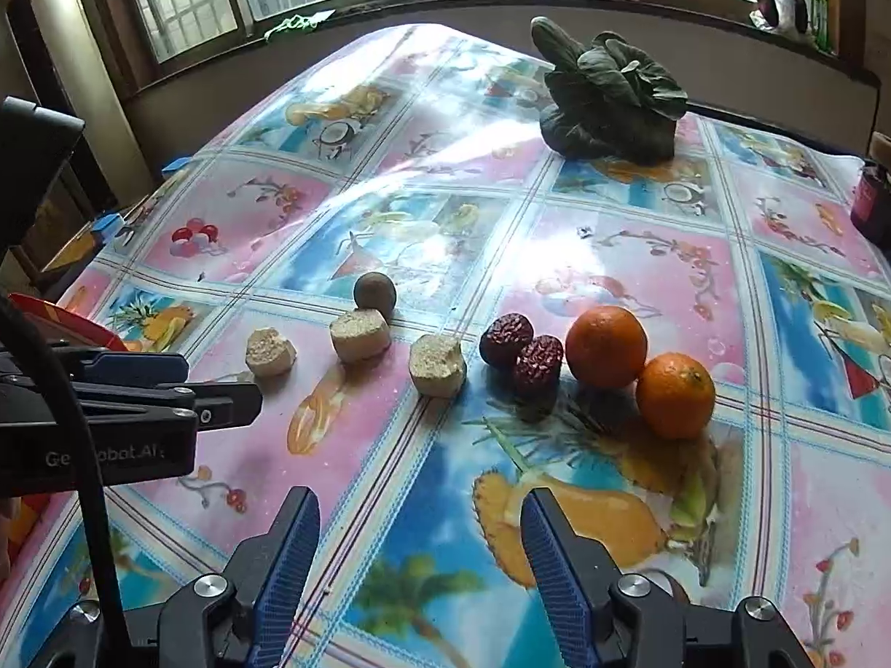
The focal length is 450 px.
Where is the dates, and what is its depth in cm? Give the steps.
Pixel: (521, 344)
Edge pixels: (487, 363), (523, 315)
Size in pixels = √((523 − 487)² + (363 − 315)²) = 60 px
Real size ≈ 2.7 cm
Distance from the camera = focal length × real size ÷ size in pixels = 450 × 2.7 ÷ 60 = 20.2 cm
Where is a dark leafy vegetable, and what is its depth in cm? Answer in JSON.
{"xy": [613, 100], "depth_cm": 28.8}
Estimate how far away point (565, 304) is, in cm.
21.3
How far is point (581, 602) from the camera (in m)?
0.074
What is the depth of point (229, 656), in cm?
6.3
